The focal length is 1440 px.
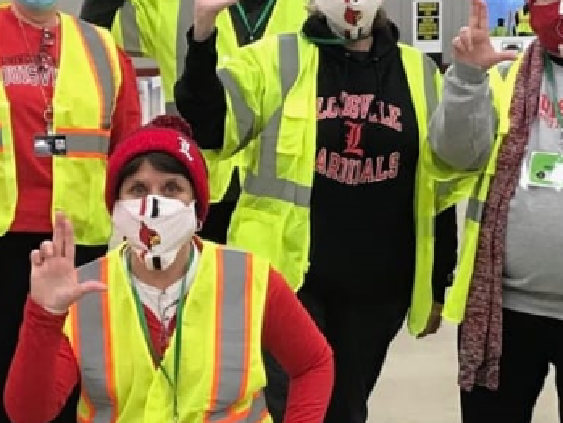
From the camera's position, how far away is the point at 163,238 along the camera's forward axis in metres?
2.92

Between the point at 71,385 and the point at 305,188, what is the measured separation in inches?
35.6

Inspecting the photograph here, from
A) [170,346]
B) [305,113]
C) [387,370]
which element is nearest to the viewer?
[170,346]

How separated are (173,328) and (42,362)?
316 mm

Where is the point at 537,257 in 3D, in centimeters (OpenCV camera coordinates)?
(61, 11, 342)

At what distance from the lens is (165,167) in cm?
294

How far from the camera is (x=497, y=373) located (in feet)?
11.6

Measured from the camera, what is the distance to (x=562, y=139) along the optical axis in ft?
11.3

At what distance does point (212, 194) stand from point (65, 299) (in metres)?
1.49

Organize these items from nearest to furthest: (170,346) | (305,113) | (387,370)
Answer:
(170,346)
(305,113)
(387,370)

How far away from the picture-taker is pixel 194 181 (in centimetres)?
298

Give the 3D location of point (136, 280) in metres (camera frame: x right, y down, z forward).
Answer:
(-0.31, 0.14, 3.02)

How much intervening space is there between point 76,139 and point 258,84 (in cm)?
65

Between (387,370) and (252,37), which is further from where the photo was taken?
(387,370)

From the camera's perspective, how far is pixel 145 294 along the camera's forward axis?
3007 millimetres

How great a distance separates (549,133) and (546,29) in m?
0.25

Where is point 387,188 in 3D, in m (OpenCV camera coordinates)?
(0.27, -0.06, 3.63)

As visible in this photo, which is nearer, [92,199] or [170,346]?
[170,346]

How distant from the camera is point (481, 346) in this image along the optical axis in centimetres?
351

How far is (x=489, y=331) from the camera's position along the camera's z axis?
11.4 feet

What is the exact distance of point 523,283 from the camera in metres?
3.46

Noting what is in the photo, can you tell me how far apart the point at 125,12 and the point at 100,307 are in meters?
1.72

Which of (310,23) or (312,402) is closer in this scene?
(312,402)
